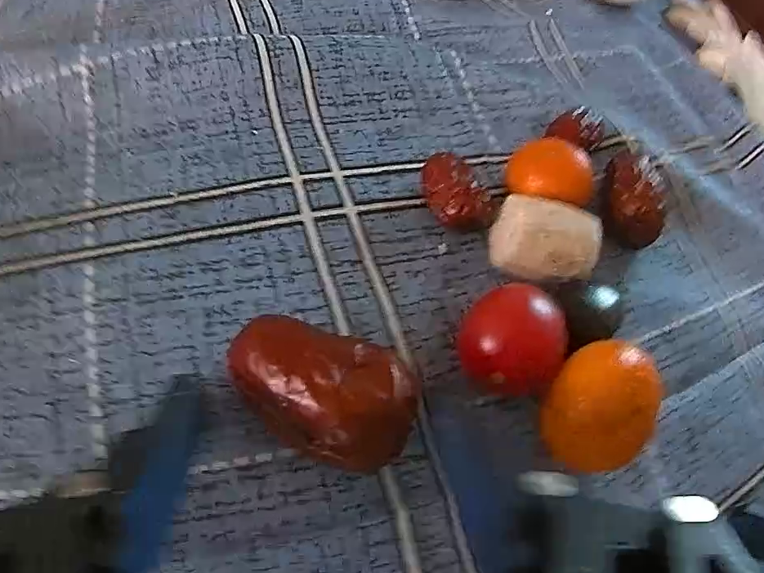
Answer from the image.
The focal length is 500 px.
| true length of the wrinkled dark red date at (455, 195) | 29 mm |
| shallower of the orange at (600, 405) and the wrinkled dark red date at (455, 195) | The orange |
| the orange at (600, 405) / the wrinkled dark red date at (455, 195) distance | 81 mm |
